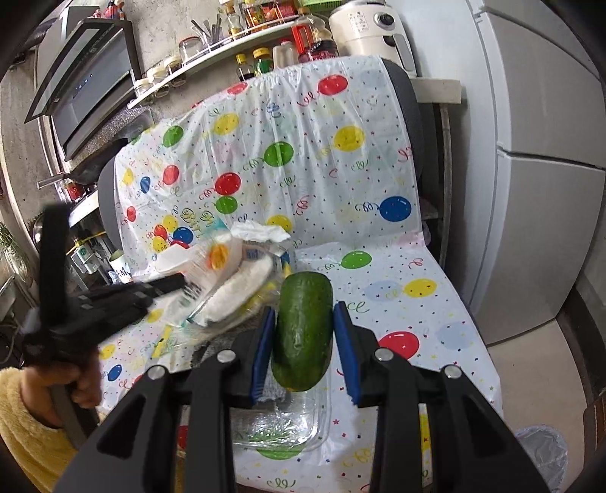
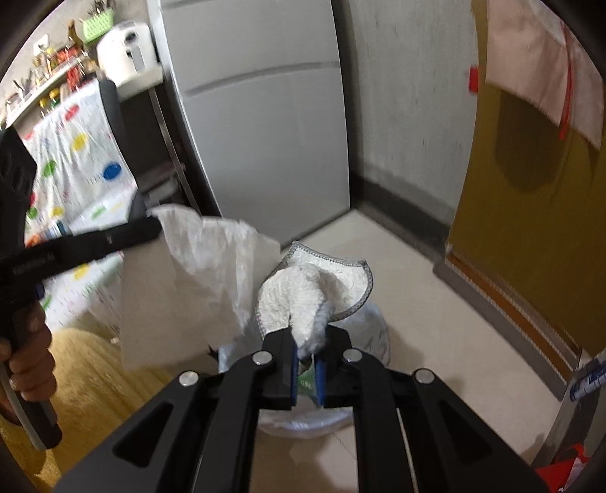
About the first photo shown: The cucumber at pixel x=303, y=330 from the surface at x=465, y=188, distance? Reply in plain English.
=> About 0.570 meters, straight-line.
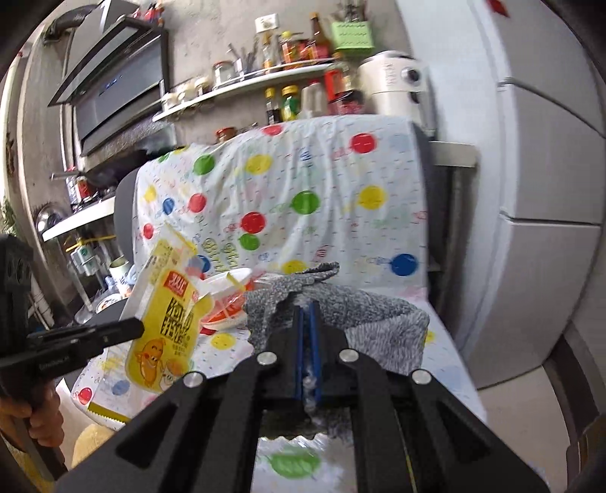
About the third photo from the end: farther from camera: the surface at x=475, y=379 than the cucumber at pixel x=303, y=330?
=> Yes.
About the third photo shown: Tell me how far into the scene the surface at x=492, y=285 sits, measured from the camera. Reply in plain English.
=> Approximately 0.388 meters.
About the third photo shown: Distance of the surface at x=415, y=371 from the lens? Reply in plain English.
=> The surface at x=415, y=371 sits about 0.066 meters away.
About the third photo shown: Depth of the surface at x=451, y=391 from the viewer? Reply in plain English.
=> Around 0.208 meters.
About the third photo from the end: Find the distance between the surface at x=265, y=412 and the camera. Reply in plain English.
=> I'd estimate 0.198 meters.
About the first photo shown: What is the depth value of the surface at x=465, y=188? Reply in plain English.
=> The depth is 0.456 meters.
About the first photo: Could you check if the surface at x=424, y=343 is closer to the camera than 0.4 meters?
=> Yes.
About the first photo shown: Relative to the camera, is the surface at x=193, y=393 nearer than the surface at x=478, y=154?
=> Yes.
